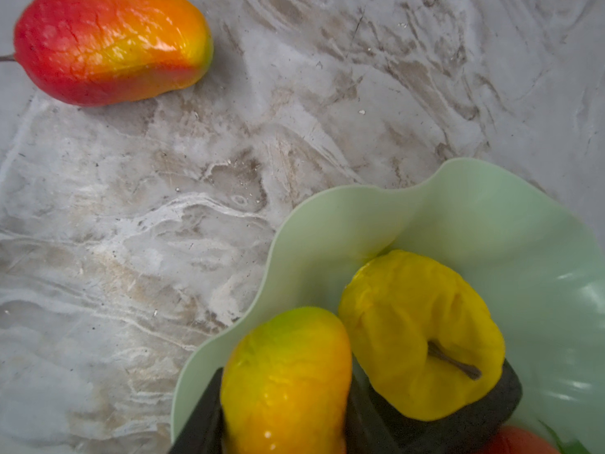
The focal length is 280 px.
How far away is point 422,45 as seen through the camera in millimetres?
184

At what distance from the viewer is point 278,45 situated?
0.160 metres

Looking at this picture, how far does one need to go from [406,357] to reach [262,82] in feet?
0.491

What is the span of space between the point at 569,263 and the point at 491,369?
0.235 ft

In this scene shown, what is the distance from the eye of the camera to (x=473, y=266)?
163 millimetres

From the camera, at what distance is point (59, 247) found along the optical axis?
13.6 centimetres

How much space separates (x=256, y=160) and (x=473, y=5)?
177 millimetres

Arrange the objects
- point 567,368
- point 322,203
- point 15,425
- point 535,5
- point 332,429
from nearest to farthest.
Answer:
point 332,429 < point 322,203 < point 15,425 < point 567,368 < point 535,5

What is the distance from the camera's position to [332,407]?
0.074 metres

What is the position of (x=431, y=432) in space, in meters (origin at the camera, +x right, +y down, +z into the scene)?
(0.060, 0.091, 0.138)

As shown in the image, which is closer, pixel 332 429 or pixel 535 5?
pixel 332 429

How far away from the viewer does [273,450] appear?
0.066 m

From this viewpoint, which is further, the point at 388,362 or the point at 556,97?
the point at 556,97

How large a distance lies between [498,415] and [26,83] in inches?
11.20

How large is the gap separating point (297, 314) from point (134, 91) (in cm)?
11.9

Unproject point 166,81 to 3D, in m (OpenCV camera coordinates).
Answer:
(-0.063, -0.063, 0.123)

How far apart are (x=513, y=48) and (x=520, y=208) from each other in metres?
0.137

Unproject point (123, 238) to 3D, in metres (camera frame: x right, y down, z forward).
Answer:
(-0.097, 0.006, 0.143)

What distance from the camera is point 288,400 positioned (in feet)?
0.225

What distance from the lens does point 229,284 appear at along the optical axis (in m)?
0.159

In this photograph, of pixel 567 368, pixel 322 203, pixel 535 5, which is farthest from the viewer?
pixel 535 5

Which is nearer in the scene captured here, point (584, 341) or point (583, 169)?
point (584, 341)

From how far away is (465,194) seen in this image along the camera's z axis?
0.447ft
